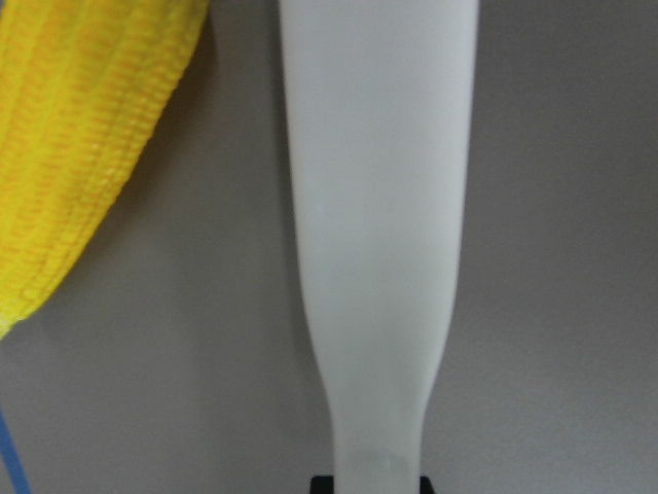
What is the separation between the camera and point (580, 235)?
16.4 centimetres

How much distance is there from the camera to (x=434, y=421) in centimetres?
19.5

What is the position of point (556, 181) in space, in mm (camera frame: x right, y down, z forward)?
(75, -21, 158)

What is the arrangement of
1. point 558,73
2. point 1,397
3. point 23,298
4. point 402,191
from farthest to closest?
point 1,397 → point 23,298 → point 558,73 → point 402,191

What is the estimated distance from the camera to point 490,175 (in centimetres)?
15.8

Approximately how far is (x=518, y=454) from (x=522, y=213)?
0.340 feet

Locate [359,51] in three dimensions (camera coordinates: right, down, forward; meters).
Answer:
(0.007, -0.047, 0.116)

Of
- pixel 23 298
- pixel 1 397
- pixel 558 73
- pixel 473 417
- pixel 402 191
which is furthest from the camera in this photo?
pixel 1 397

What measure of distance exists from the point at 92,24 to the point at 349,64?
70 mm

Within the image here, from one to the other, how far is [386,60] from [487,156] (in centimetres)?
5.7

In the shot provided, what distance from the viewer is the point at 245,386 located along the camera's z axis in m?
0.20

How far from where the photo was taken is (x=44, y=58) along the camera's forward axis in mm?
129

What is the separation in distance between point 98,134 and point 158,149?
30 mm

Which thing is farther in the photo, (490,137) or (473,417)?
(473,417)

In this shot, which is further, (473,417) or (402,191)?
(473,417)

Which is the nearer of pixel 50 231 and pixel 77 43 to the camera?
pixel 77 43

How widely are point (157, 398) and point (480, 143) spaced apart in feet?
0.55

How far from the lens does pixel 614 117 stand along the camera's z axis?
149 millimetres

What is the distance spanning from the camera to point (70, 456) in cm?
22.5

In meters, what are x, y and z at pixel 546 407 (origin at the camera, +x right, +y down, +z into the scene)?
(0.086, 0.064, 0.188)

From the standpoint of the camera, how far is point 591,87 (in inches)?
5.78

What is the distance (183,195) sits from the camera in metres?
0.17

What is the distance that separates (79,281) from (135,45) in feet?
0.34
